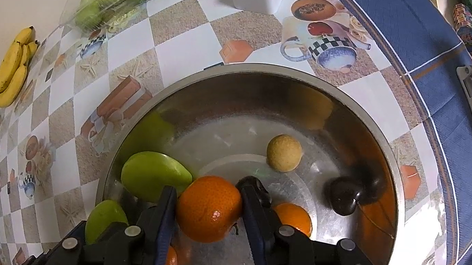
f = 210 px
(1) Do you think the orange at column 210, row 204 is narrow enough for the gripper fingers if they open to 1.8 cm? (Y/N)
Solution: N.
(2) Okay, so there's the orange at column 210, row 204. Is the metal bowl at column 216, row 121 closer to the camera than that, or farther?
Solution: farther
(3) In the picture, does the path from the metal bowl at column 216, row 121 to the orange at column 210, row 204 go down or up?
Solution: down
